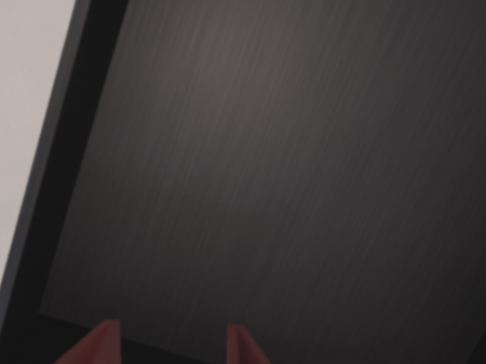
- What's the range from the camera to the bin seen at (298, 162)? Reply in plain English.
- Its depth is about 0.166 m.
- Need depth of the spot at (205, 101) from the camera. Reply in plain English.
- Close to 0.156 m.
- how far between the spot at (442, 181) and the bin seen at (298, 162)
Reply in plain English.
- It comes to 0.054 m.
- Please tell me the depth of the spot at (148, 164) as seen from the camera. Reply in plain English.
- I'd estimate 0.161 m.
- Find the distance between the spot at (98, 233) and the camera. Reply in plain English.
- Roughly 0.168 m.
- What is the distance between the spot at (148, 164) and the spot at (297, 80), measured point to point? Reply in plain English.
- Straight line: 0.061 m.
